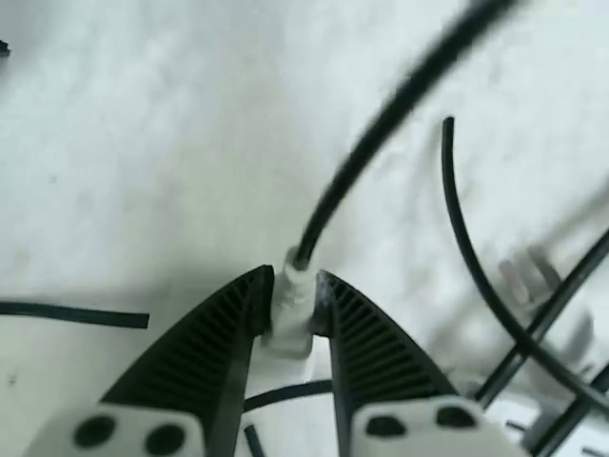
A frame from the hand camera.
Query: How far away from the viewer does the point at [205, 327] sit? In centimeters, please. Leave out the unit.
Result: 10.3
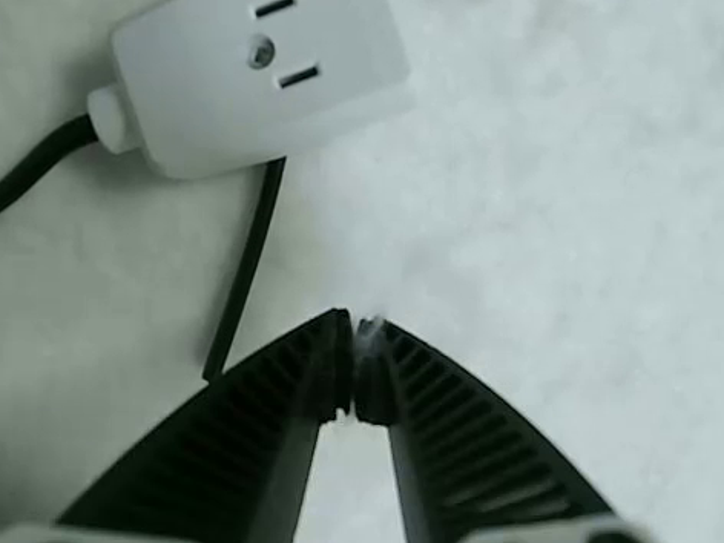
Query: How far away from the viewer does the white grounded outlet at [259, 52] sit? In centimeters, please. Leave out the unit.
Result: 10.8
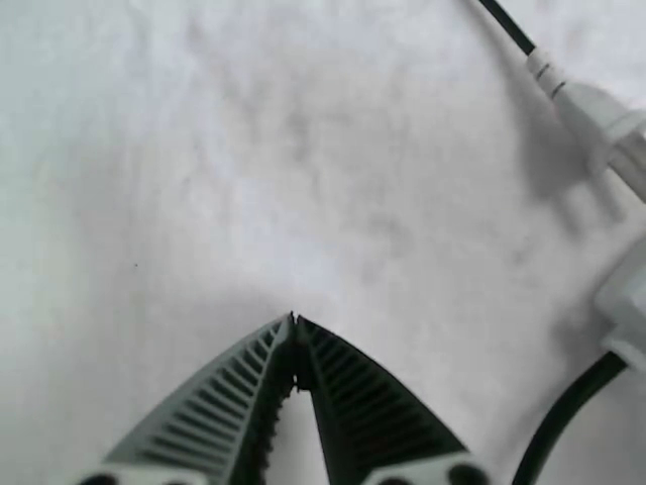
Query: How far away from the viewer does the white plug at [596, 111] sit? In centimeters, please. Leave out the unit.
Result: 12.2
